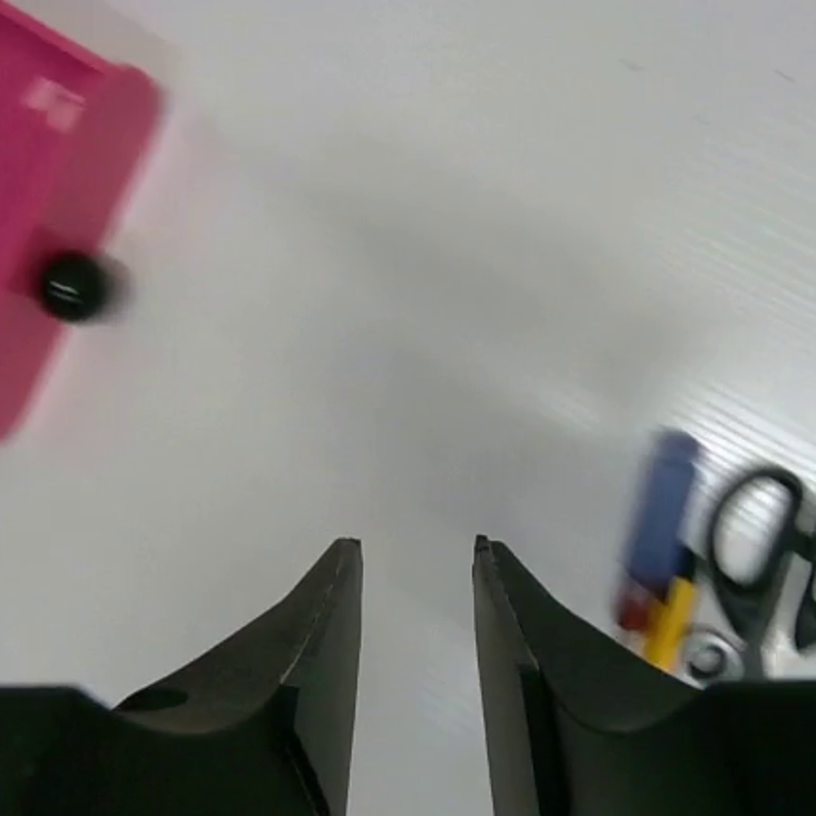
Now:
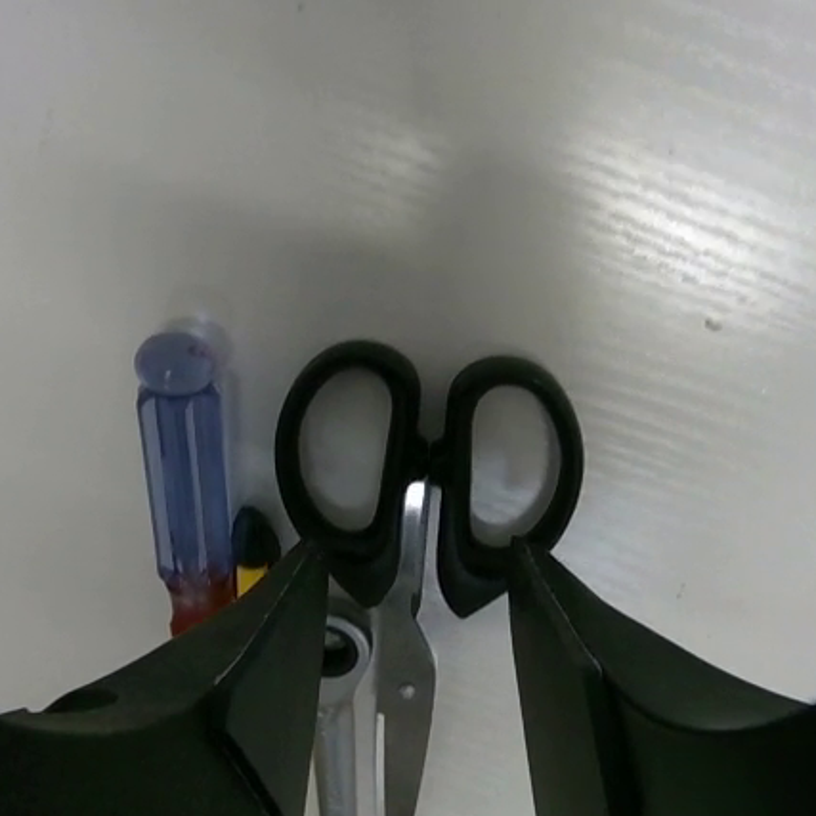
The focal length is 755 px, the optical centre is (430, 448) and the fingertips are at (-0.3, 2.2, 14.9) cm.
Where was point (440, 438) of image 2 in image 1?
[812, 531]
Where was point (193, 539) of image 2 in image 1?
[652, 555]
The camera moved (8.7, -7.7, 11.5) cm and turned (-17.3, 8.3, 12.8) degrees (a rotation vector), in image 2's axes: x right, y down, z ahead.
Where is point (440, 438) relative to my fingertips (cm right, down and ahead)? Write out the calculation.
In image 1: (812, 531)
Lens distortion: small
With the camera's turn undone = (812, 531) rotated by (17.3, -8.3, -12.8) degrees = (675, 231)
Shift in x = 675 − 440 = 235 px
Pixels from centre = 675 − 430 = 245 px
Depth = (focal length × move right − pixels from centre × move ahead) ÷ shift = (755 × 8.7 − 245 × 11.5) ÷ 235 = (6568.5 − 2817.5) ÷ 235 = 3751 ÷ 235 = 16.0 cm
Right of the camera = (x − centre x) × depth ÷ focal length = (440 − 430) × 16.0 ÷ 755 = 0.2 cm
Down from the camera = (y − centre y) × depth ÷ focal length = (438 − 448) × 16.0 ÷ 755 = -0.2 cm
From the fingertips = (right, down, depth) − fingertips = (0.2, -0.2, 16.0) − (-0.3, 2.2, 14.9) = (0.5, -2.4, 1.1) cm
If I closed now, would that point be between the fingertips? no
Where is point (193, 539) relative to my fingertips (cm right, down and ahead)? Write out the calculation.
In image 1: (652, 555)
Lens distortion: small
With the camera's turn undone = (652, 555) rotated by (17.3, -8.3, -12.8) degrees = (532, 288)
Shift in x = 532 − 193 = 339 px
Pixels from centre = 532 − 430 = 102 px
Depth = (focal length × move right − pixels from centre × move ahead) ÷ shift = (755 × 8.7 − 102 × 11.5) ÷ 339 = (6568.5 − 1173) ÷ 339 = 5395.5 ÷ 339 = 15.9 cm
Right of the camera = (x − centre x) × depth ÷ focal length = (193 − 430) × 15.9 ÷ 755 = -5.0 cm
Down from the camera = (y − centre y) × depth ÷ focal length = (539 − 448) × 15.9 ÷ 755 = 1.9 cm
From the fingertips = (right, down, depth) − fingertips = (-5.0, 1.9, 15.9) − (-0.3, 2.2, 14.9) = (-4.7, -0.3, 1.0) cm
If I closed now, would that point be between the fingertips? maybe
